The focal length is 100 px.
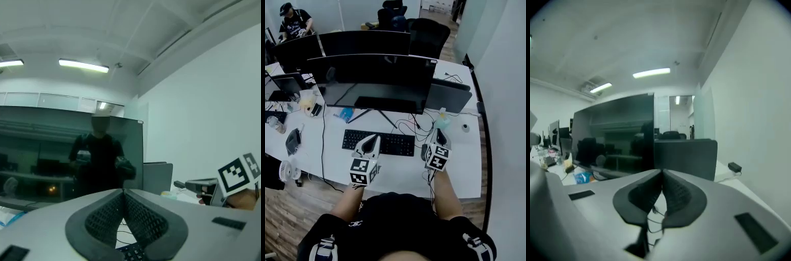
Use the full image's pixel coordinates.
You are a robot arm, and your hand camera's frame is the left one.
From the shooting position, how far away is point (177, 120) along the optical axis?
71.13 inches

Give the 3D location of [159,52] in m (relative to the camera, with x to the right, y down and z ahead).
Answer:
(0.971, -2.521, 2.802)

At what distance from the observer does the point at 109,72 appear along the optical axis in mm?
3538

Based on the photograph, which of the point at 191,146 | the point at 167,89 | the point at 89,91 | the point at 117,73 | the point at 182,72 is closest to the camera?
the point at 191,146

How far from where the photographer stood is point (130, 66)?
368.6 centimetres

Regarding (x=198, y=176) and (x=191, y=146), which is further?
(x=191, y=146)

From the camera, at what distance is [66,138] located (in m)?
0.32

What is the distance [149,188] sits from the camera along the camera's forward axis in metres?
0.52

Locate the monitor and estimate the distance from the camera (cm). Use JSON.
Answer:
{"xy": [67, 161], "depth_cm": 30.0}

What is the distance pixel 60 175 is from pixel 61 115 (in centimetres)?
21.8

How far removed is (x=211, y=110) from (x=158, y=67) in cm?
246.1

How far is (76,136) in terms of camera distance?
331mm

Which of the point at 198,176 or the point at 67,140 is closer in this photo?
the point at 67,140

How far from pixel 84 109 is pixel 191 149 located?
306.1 centimetres

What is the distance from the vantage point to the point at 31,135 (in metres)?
0.26

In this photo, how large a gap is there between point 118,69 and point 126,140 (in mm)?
4197

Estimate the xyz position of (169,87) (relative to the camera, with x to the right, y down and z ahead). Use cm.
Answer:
(86.1, -94.0, 207.0)

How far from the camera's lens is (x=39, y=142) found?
0.888ft
